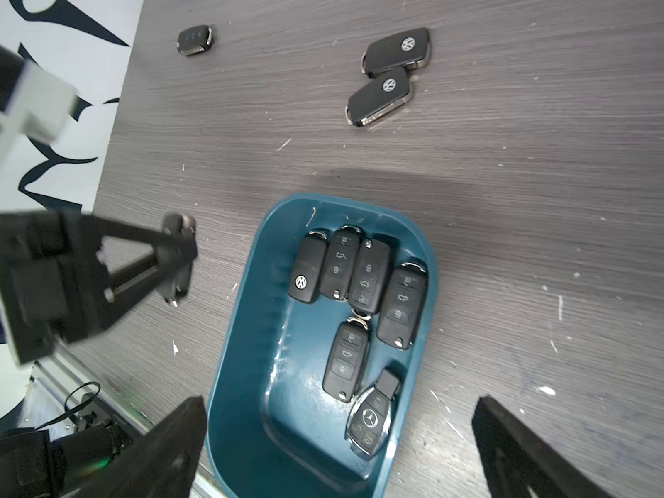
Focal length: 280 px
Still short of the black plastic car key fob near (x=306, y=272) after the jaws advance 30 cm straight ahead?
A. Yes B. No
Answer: B
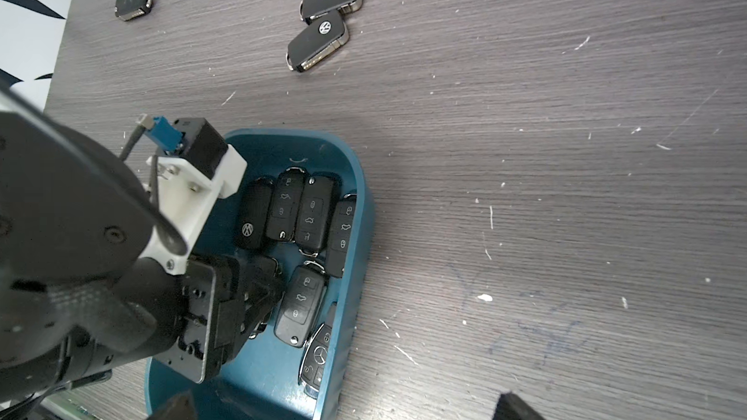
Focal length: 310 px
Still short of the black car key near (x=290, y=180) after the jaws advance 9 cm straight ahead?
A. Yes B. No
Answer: A
